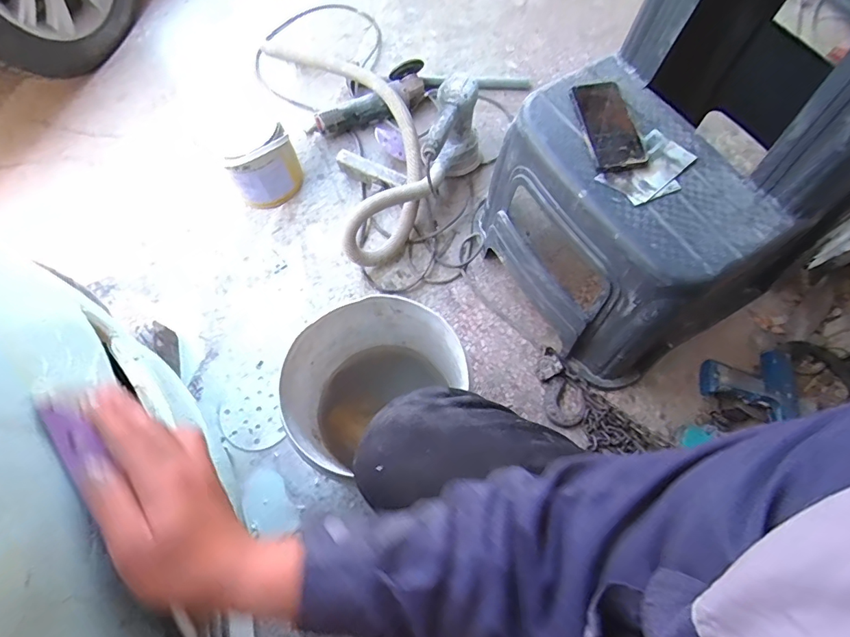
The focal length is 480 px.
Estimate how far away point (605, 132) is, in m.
0.71
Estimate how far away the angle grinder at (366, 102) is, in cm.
114.7
